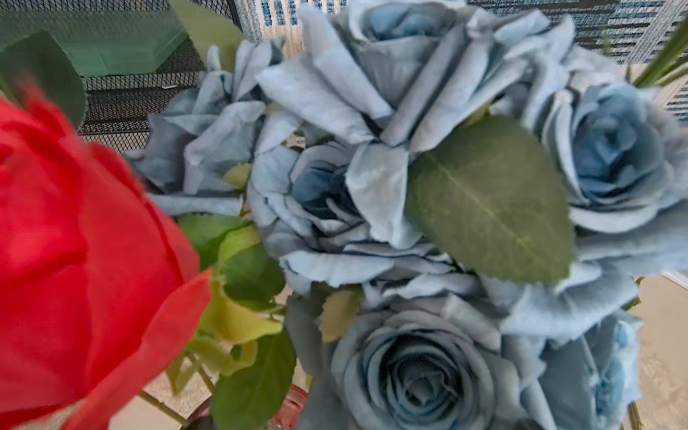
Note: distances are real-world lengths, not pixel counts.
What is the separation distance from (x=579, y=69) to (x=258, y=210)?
10.1 centimetres

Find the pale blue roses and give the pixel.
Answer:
(411,380)

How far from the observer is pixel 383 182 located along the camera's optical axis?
98 millimetres

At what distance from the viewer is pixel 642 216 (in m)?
0.082

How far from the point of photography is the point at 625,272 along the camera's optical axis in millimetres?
91

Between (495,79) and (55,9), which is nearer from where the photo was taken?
(495,79)

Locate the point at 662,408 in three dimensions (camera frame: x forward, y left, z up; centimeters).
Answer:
(37.4, -38.4, -21.8)

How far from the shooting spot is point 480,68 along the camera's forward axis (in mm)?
94

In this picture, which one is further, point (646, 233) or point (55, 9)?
point (55, 9)

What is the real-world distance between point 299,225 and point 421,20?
0.075m

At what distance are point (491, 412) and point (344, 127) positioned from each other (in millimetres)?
86

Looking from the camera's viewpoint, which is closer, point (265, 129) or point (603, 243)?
point (603, 243)

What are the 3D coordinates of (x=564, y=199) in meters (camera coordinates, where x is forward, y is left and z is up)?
(0.083, -0.055, 0.004)

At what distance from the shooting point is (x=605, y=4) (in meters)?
0.452

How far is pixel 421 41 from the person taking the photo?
10.7cm

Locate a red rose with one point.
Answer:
(16, 270)

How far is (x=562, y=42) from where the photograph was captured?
0.096 m

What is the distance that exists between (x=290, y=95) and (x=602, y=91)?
90 millimetres

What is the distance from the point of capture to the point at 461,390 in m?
0.093
